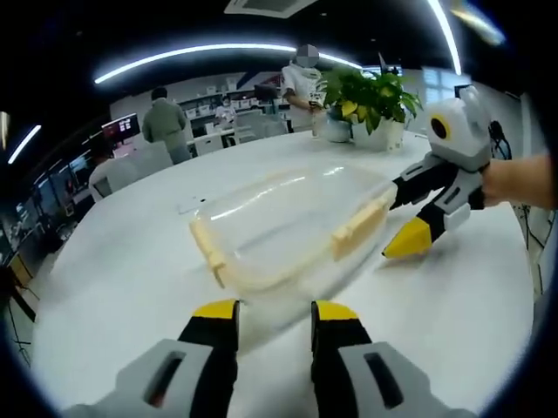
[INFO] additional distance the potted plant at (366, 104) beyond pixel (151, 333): 32.0 centimeters.
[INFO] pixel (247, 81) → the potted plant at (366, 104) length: 580.1 centimeters.
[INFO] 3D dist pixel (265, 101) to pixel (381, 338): 446.8 centimeters.
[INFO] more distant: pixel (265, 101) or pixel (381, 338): Pixel (265, 101).
